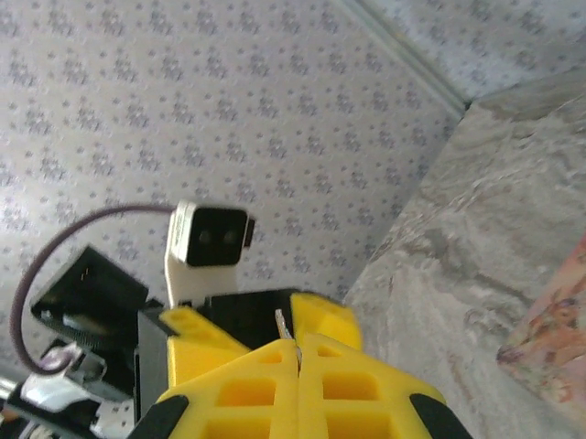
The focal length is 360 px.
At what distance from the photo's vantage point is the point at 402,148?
0.84 m

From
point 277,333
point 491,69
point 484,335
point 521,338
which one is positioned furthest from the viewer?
point 491,69

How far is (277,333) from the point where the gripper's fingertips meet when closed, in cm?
17.1

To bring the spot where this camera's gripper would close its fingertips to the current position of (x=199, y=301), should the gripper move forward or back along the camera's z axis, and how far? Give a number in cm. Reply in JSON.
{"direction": "forward", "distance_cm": 13.7}

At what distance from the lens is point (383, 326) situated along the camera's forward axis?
60.3 cm

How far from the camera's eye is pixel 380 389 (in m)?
0.07

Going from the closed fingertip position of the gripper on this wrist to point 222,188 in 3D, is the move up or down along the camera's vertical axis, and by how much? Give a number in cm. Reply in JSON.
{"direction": "up", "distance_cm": 10.1}

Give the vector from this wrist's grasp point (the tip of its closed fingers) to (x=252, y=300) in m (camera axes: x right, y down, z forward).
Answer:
(-0.030, 0.020, 0.152)

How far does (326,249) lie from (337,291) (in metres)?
0.11

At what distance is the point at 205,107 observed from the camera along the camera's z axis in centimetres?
72.8

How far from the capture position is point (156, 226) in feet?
2.35

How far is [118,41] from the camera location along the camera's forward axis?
0.68 meters

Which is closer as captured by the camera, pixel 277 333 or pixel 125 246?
pixel 277 333

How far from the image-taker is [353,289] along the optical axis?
75.0 centimetres

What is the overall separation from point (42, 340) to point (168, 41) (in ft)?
2.10

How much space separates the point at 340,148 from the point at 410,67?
0.25 metres

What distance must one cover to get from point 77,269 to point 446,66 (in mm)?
827

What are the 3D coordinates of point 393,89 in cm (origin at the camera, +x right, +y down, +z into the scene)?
(22.9, -30.3, 82.4)

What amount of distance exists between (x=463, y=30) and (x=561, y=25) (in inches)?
6.55

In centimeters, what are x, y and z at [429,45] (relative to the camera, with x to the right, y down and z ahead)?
(29.4, -37.9, 76.9)

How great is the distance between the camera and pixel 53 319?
0.806 ft

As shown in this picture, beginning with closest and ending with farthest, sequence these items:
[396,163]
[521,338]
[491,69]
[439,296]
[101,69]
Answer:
[521,338], [439,296], [101,69], [491,69], [396,163]

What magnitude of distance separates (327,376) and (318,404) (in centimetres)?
1.1

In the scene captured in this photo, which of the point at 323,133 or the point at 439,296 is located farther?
the point at 323,133

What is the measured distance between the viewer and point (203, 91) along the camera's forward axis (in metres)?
0.72

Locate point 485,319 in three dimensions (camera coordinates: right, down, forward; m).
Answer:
(0.243, 0.127, 0.449)

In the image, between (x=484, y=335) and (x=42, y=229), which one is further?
(x=42, y=229)
